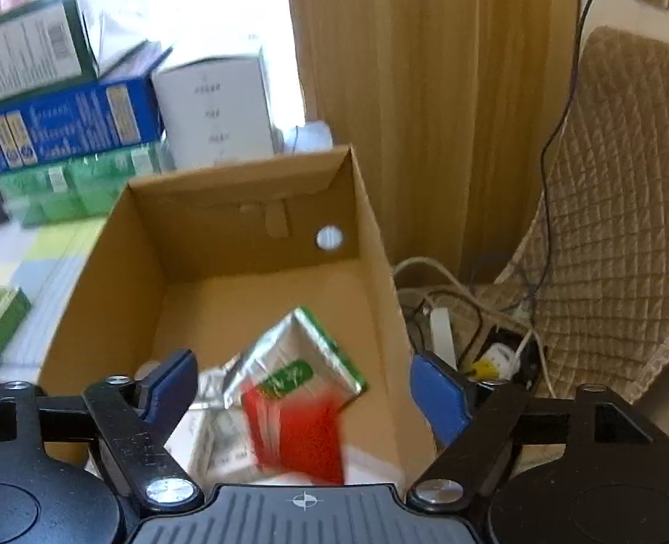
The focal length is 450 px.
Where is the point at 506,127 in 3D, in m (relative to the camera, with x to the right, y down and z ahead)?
(0.316, -0.257, 0.768)

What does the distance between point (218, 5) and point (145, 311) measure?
5.892 feet

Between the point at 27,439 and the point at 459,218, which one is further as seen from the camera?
the point at 459,218

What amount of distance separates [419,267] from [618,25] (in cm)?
58.6

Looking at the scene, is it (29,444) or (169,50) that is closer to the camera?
(29,444)

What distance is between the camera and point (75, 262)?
0.51 metres

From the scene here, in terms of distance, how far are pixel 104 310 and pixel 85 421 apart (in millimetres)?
276

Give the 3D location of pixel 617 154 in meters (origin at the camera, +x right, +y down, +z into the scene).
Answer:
(0.408, -0.161, 0.555)

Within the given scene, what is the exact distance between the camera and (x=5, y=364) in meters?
0.40

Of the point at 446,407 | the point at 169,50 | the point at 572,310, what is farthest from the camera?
the point at 572,310

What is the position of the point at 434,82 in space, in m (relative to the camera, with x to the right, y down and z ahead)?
(0.167, -0.307, 0.699)

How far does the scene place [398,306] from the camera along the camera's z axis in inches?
9.74

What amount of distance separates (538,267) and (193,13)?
1697 mm

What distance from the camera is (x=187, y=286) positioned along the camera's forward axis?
0.46 metres

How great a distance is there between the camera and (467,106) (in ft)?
2.40

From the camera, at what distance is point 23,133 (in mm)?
484

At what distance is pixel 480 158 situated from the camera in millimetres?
807

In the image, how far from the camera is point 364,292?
0.44 metres

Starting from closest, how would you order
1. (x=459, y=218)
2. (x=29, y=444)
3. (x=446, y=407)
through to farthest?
(x=29, y=444) → (x=446, y=407) → (x=459, y=218)

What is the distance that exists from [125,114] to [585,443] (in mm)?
555

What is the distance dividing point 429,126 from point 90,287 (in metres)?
0.62

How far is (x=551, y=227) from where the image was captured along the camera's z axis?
747 millimetres

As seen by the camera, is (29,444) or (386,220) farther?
(386,220)
